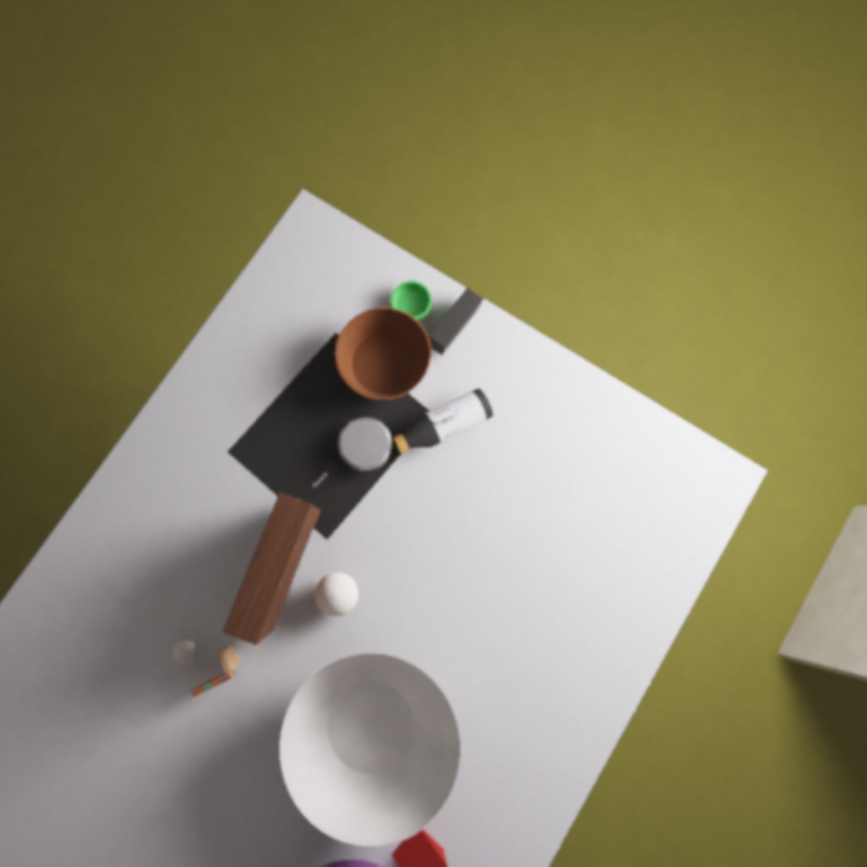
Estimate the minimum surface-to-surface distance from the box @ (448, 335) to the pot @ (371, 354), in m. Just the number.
0.010
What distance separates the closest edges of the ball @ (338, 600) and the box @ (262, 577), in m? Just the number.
0.040
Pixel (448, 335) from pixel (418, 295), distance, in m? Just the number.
0.107
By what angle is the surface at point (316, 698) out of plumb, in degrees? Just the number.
36
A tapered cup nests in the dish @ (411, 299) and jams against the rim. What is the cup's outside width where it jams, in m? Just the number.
0.061
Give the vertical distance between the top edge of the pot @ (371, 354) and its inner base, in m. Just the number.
0.063
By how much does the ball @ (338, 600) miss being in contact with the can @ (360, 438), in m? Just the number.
0.165
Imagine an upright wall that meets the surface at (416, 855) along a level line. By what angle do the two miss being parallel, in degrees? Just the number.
45
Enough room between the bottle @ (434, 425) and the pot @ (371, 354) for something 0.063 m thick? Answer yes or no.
no
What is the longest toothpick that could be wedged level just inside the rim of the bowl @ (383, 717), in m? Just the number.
0.248
